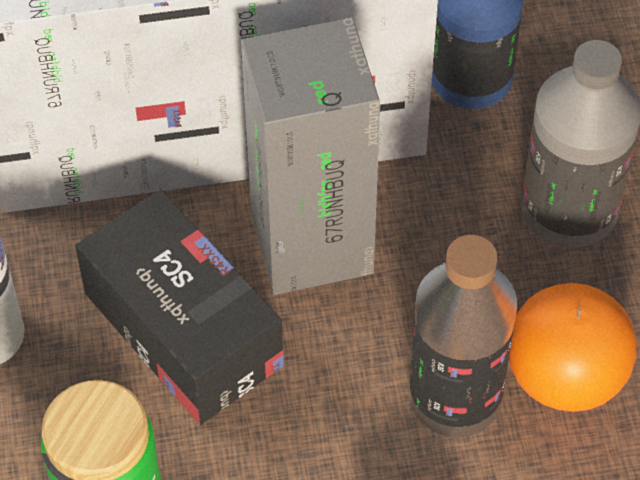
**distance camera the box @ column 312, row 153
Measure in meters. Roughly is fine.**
around 1.2 m

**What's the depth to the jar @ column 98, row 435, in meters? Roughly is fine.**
around 1.2 m

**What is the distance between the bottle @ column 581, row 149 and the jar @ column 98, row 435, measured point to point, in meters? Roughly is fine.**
around 0.4 m

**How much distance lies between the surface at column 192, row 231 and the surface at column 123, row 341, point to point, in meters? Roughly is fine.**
around 0.1 m

